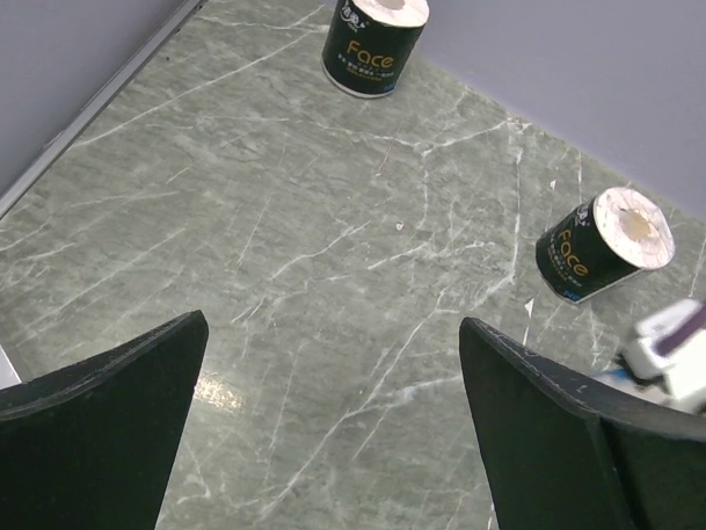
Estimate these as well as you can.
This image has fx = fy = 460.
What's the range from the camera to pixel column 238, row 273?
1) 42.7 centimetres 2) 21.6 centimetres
1
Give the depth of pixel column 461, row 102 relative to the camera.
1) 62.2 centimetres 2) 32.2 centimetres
1
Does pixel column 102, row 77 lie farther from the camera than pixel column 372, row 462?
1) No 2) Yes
2
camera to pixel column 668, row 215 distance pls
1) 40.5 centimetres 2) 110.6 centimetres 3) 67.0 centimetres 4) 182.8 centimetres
3
